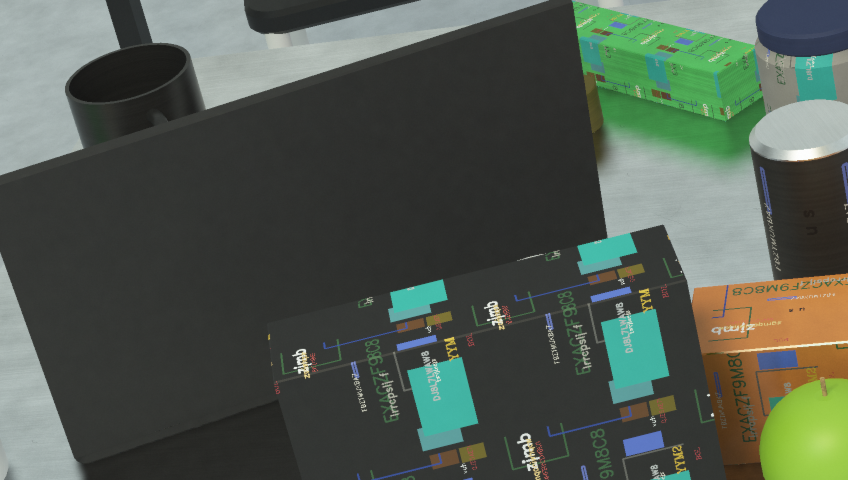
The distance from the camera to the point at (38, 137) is 3.86 m.
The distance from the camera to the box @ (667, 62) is 1.74 m.
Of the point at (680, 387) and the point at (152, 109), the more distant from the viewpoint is the point at (152, 109).
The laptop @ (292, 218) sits 1.46 m from the camera.
